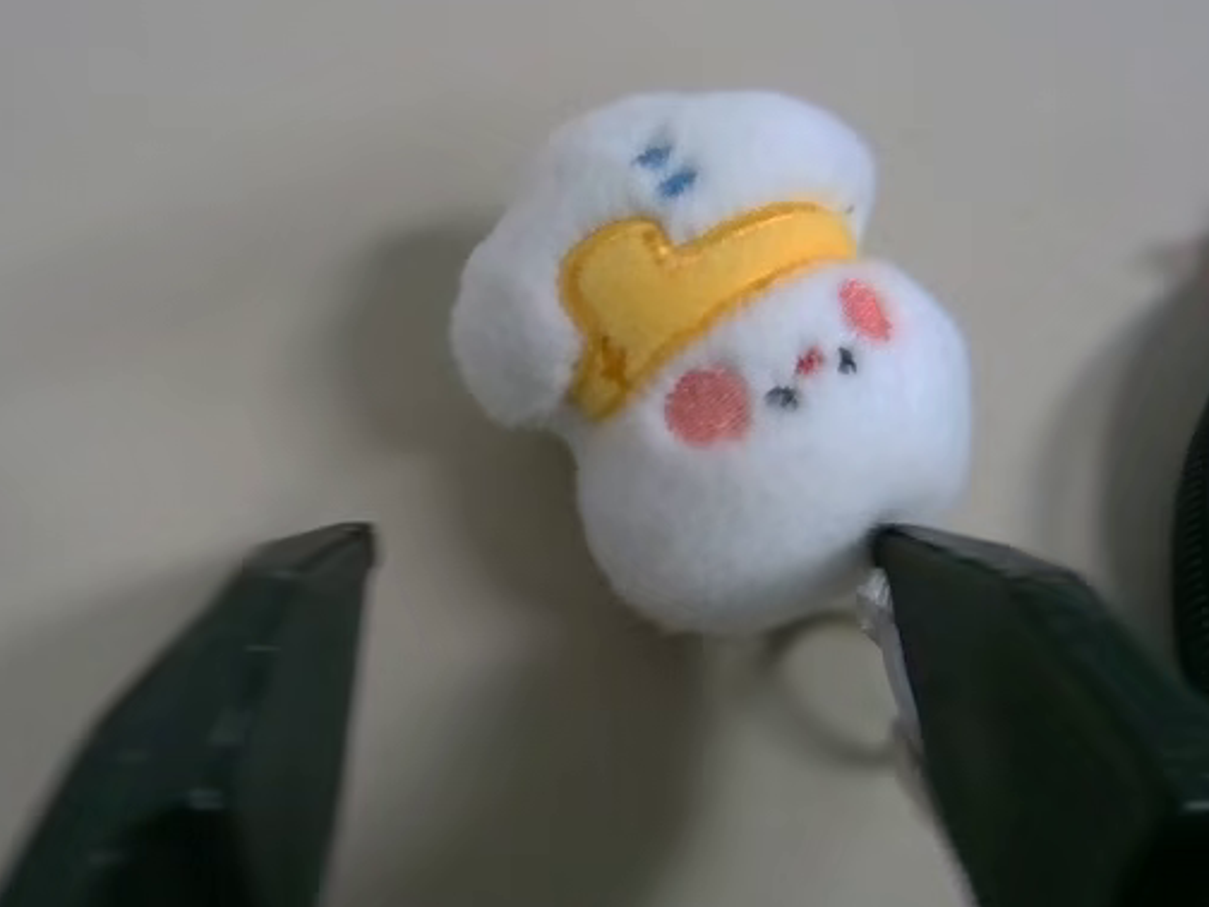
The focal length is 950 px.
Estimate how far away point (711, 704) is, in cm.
11.6
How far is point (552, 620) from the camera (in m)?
0.12
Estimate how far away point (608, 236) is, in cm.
10.6
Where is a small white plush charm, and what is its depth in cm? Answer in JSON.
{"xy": [730, 349], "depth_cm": 10.0}
